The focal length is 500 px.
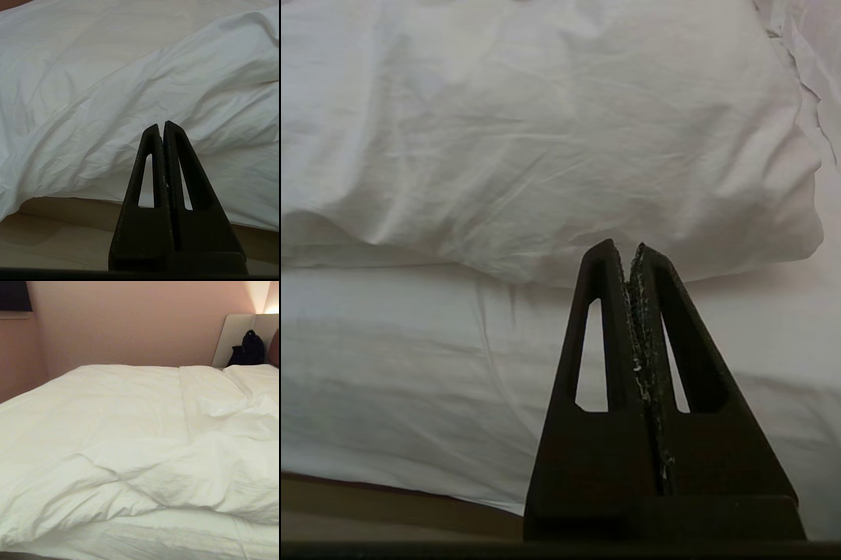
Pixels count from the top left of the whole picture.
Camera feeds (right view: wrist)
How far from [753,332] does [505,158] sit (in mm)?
235

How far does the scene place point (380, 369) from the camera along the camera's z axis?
1.497 ft

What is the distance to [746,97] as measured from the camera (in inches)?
11.12

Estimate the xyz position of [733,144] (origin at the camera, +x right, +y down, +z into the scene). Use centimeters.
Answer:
(10.1, -7.9, 28.8)

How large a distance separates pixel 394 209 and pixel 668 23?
0.717ft

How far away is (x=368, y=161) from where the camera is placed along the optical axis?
35.6 cm

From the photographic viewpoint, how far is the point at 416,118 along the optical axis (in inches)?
13.10

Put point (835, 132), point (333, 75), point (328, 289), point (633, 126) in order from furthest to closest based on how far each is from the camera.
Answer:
point (835, 132)
point (328, 289)
point (333, 75)
point (633, 126)

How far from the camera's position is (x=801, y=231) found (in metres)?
0.321

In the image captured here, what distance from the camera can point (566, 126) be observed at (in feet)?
0.971

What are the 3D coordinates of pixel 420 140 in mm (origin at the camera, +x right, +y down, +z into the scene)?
(-91, -91, 335)

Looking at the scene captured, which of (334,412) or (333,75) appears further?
(334,412)

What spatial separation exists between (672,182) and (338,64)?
0.843 feet

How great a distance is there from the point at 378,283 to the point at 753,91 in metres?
0.341

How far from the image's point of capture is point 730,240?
319 millimetres

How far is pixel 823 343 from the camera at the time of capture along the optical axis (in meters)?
0.384

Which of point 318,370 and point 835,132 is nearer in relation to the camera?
point 318,370
